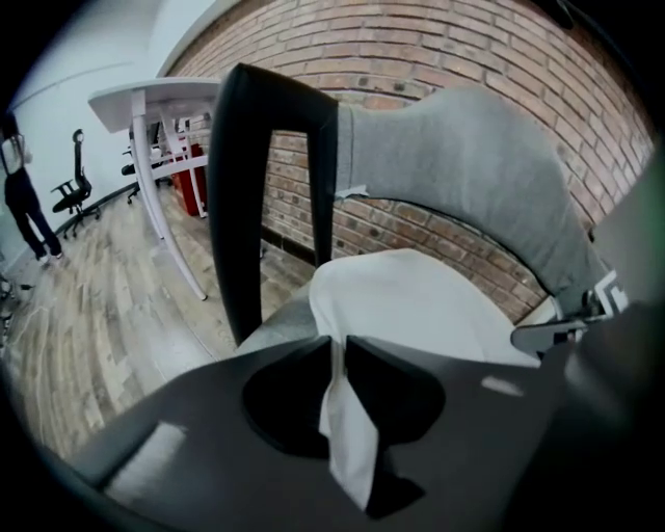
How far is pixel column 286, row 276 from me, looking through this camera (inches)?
About 30 inches.

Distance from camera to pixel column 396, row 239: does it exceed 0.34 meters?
Yes.

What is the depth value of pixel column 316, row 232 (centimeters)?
About 21 centimeters.

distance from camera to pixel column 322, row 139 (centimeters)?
About 13 centimeters.

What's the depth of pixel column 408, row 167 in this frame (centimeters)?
About 21 centimeters.

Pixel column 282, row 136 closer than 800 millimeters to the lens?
Yes.

